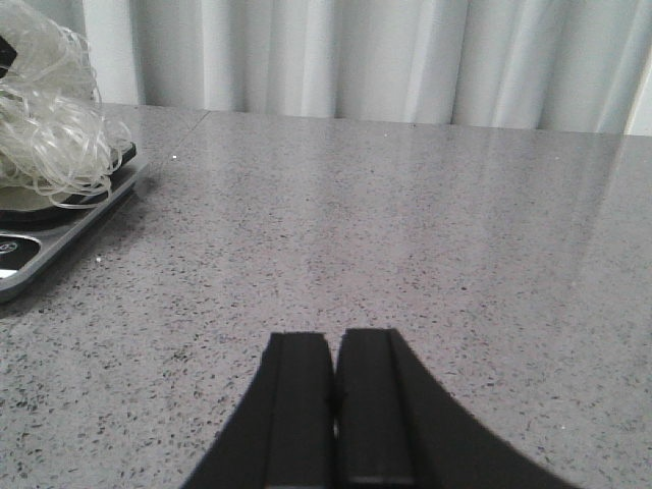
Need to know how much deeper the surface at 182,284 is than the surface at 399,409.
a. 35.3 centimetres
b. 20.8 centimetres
b. 20.8 centimetres
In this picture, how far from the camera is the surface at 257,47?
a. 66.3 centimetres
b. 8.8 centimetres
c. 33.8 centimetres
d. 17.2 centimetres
a. 66.3 centimetres
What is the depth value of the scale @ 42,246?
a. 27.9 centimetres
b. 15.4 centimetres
a. 27.9 centimetres
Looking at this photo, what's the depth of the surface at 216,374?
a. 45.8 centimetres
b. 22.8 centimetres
b. 22.8 centimetres
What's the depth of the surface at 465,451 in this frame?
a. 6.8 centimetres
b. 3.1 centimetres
a. 6.8 centimetres
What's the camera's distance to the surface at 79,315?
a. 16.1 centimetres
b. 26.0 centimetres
b. 26.0 centimetres
